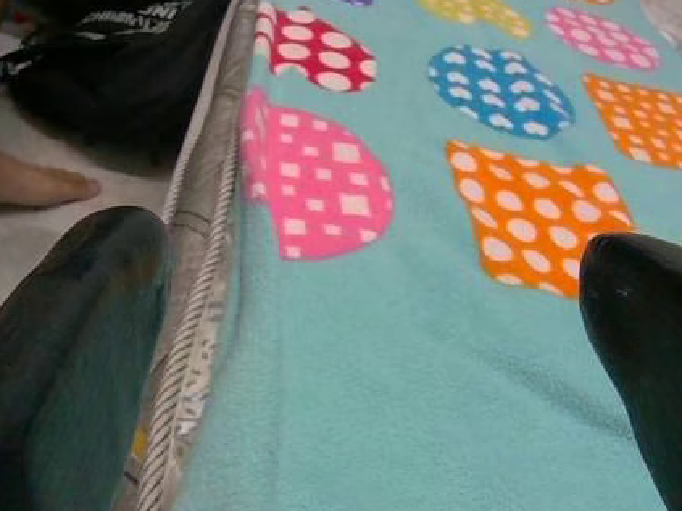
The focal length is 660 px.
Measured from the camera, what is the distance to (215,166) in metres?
0.405

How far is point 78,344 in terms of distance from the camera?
68 millimetres

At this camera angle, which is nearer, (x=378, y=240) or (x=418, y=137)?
(x=378, y=240)

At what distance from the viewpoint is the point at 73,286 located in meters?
0.074

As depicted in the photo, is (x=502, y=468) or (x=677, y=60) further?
(x=677, y=60)

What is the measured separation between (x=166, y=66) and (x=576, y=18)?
0.509 m

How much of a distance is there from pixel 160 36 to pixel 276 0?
33.7cm

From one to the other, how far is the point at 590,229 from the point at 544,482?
20.7 centimetres

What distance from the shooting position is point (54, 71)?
0.946 m

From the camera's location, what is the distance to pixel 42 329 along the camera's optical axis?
67mm

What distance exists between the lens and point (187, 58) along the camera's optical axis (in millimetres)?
834

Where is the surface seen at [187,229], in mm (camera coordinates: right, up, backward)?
(-88, 15, -379)

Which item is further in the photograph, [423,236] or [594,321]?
[423,236]

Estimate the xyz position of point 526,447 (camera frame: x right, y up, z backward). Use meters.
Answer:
(0.084, -0.086, -0.302)

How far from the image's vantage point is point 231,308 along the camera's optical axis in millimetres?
309

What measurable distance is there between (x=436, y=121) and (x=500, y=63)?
0.148 meters

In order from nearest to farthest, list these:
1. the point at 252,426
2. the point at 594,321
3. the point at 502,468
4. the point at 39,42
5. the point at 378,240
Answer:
the point at 594,321 → the point at 252,426 → the point at 502,468 → the point at 378,240 → the point at 39,42

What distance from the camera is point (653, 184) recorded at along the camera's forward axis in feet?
1.667

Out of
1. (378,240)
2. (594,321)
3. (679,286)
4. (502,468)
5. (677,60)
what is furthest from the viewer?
(677,60)

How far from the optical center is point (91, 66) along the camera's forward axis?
90.1 cm

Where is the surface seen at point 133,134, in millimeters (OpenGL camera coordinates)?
(-291, 170, -909)

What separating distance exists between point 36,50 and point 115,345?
106.0 centimetres

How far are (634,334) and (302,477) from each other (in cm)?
19.8
